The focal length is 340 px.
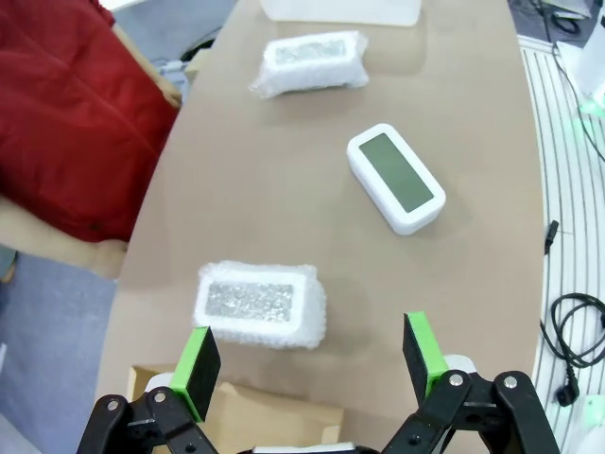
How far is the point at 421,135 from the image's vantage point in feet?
1.51

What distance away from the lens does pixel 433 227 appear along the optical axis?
16.49 inches

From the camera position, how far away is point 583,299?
1.471ft

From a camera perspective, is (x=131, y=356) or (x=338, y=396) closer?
(x=338, y=396)

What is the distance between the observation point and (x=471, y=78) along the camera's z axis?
479mm

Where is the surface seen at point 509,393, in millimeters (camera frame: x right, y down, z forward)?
(64, 50, 86)

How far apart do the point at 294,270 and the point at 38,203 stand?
0.47 m

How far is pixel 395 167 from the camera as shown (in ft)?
1.32

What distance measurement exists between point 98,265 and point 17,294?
1882 mm

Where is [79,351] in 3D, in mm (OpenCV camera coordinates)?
(-1194, 630, 1473)

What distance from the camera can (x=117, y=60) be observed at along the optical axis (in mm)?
505

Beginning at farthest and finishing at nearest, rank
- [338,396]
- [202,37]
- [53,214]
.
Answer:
[202,37]
[53,214]
[338,396]

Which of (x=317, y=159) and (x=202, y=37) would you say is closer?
(x=317, y=159)

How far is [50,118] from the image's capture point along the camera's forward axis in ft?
1.34

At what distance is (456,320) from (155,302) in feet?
1.33

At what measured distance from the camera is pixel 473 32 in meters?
0.51

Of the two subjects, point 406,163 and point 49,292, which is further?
point 49,292

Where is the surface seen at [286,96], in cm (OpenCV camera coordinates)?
(-2.9, -21.8, 52.4)

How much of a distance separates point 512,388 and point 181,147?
21.92 inches

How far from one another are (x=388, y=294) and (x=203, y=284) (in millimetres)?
222

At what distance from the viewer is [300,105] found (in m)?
0.52

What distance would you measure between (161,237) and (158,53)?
2.19 metres

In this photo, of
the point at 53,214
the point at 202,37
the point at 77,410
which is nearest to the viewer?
the point at 53,214
